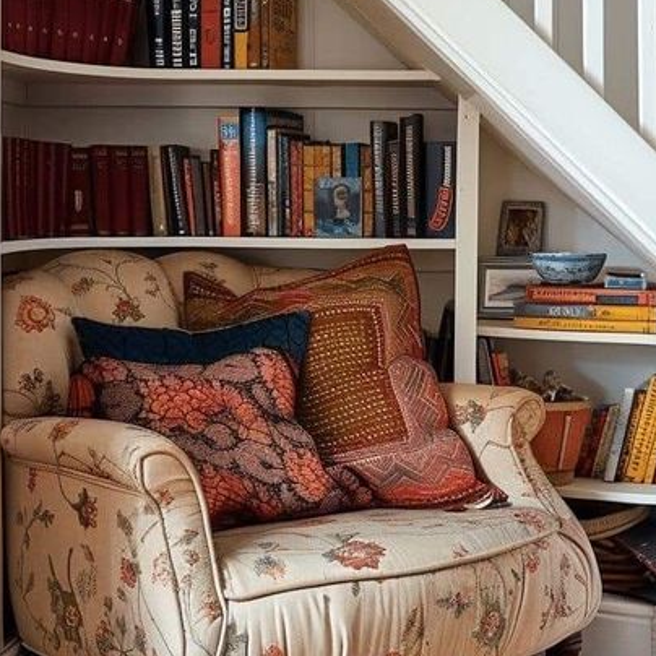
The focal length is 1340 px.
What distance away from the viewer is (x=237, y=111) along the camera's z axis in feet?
9.46

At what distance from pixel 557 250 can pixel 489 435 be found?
2.16 ft

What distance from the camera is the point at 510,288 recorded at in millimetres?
2894

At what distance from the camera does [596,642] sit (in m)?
2.66

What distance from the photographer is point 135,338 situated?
244 centimetres

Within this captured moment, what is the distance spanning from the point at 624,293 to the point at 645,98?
1.59 ft

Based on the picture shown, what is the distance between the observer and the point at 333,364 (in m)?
2.50

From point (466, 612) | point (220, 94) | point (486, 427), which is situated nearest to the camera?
point (466, 612)

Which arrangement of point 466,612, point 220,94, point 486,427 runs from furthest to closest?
point 220,94, point 486,427, point 466,612

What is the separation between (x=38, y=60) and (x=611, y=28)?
1.24 m

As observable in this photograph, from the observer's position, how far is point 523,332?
2.70 meters

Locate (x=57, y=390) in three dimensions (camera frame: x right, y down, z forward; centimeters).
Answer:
(-47, 11, 239)

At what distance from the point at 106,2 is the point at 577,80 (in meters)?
0.99

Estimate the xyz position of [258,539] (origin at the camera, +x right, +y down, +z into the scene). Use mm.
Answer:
(-105, 326, 2080)

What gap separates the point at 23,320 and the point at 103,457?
43 cm

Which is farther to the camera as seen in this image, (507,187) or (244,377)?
(507,187)

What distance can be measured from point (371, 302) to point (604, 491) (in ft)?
2.00

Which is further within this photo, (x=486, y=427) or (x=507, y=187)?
(x=507, y=187)

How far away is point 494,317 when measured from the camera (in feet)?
9.39

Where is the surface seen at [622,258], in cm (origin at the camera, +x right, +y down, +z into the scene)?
(66, -15, 298)

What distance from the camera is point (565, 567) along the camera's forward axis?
231 cm

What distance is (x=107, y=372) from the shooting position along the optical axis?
7.62ft

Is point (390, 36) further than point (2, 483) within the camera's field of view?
Yes
